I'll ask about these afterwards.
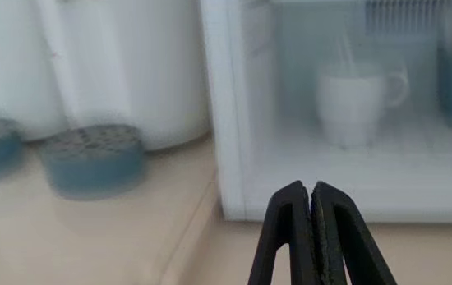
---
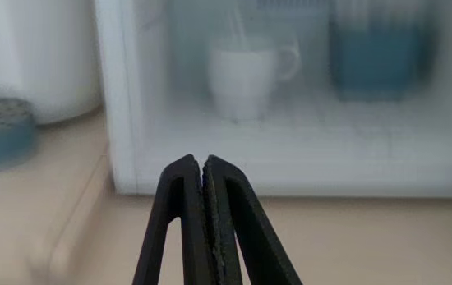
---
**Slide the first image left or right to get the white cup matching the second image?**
left

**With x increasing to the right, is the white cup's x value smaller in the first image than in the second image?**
no

